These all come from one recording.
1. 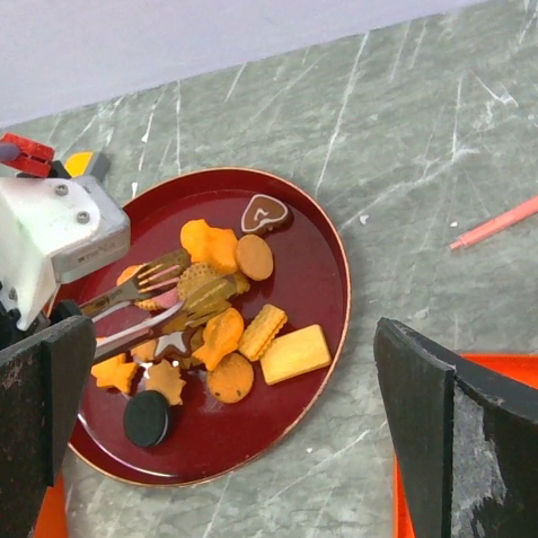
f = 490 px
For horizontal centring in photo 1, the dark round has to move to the right.
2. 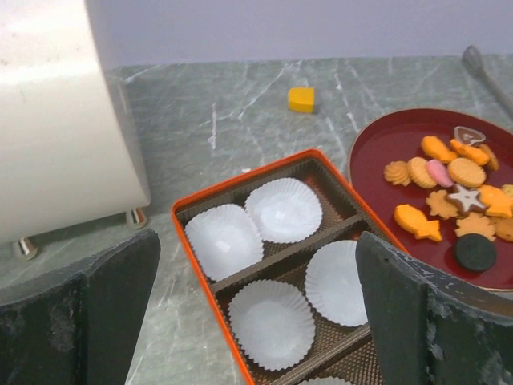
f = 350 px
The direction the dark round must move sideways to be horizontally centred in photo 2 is left.
